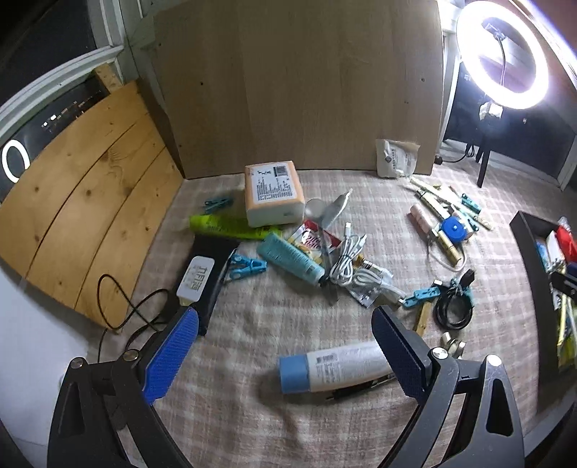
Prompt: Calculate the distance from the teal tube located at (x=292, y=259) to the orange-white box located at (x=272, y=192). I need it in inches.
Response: 4.0 inches.

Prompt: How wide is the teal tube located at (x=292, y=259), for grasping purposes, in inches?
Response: 1.3 inches.

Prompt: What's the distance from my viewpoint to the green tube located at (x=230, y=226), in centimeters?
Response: 33.7 centimeters.

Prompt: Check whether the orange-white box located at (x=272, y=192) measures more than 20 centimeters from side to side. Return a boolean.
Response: False

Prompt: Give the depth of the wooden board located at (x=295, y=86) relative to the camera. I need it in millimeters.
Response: 313 millimeters.

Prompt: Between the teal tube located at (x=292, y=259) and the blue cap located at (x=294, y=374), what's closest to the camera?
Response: The blue cap.

